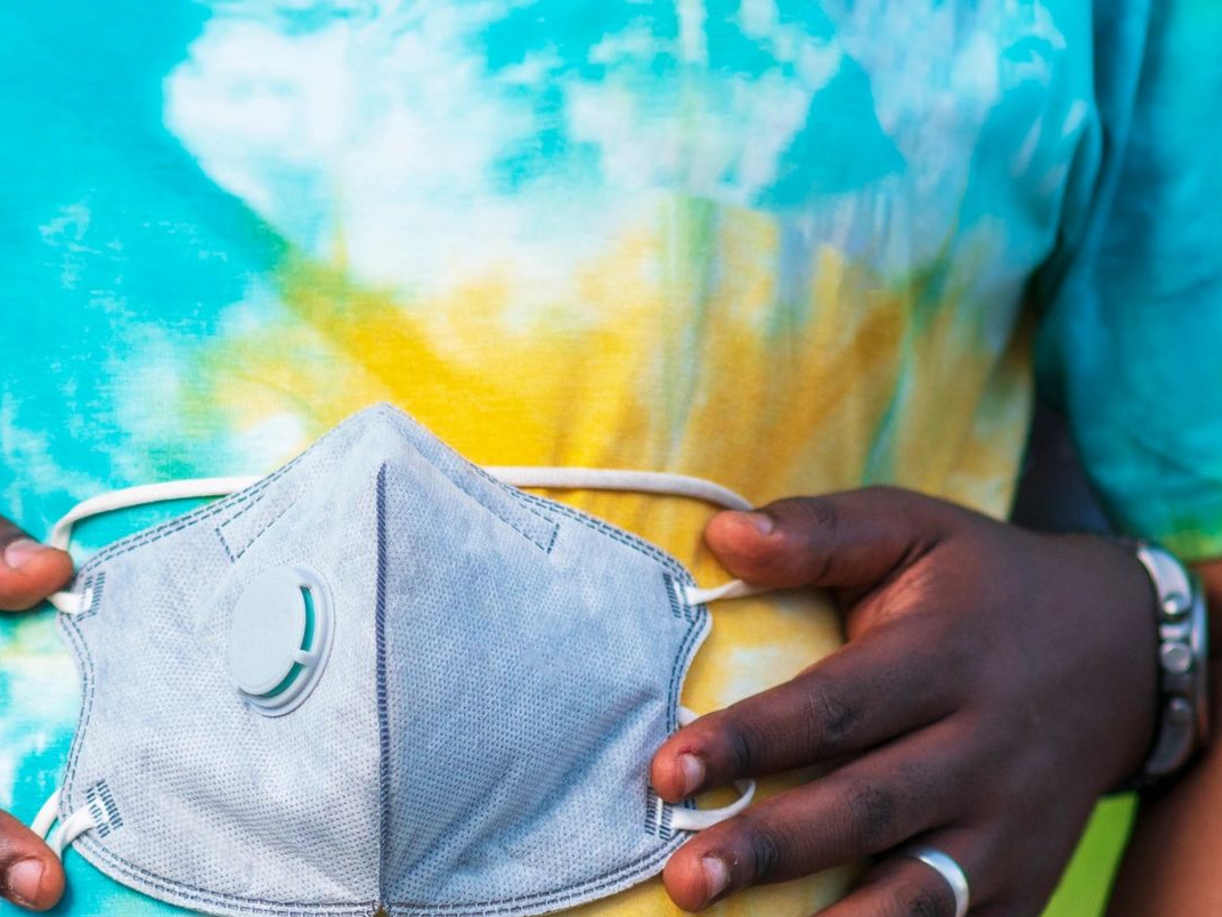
Prompt: How far off is the white face mask from whoever took this picture?
Response: Approx. 998 mm.

